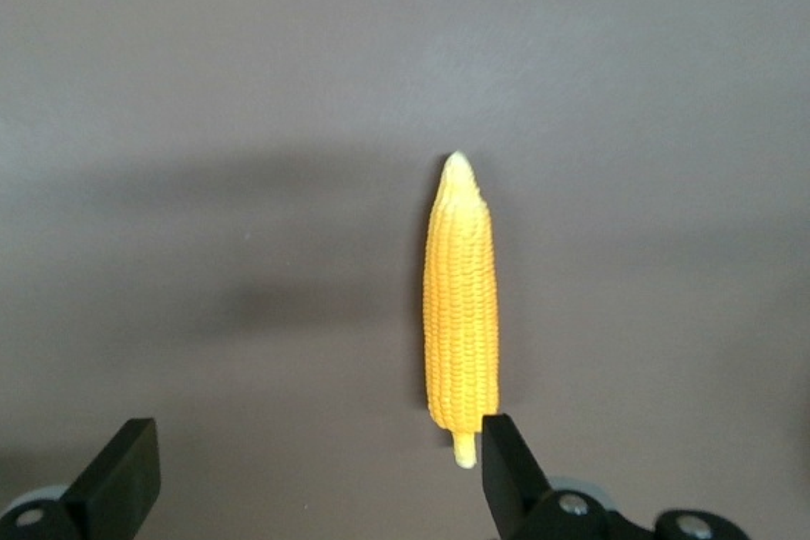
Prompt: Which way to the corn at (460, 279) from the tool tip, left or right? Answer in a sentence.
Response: The lateral correction needed for the corn at (460, 279) is to the right.

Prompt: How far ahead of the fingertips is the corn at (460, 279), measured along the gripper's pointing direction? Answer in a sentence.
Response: Projected onto the approach axis, the distance from the fingertips to the corn at (460, 279) comes to 175 millimeters.

